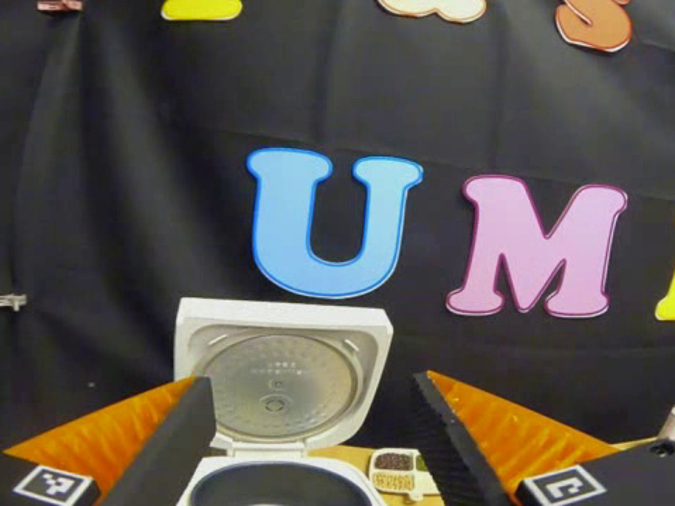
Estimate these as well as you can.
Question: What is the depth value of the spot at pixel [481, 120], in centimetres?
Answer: Close to 79.8 centimetres.

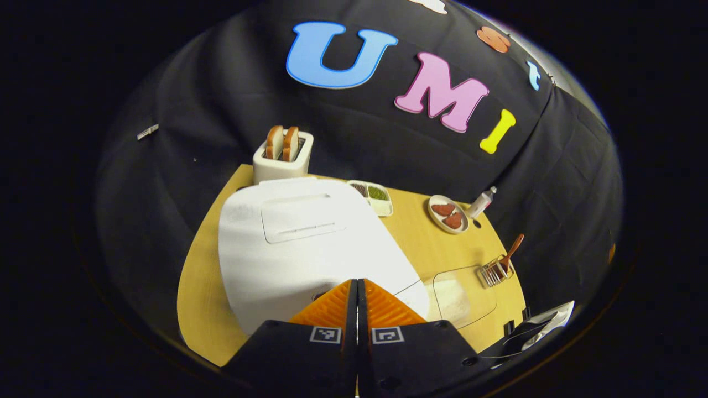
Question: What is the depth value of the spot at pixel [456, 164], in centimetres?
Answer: Close to 70.7 centimetres.

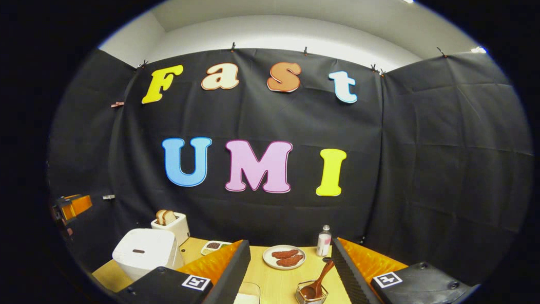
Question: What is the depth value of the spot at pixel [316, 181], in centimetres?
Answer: Close to 88.2 centimetres.

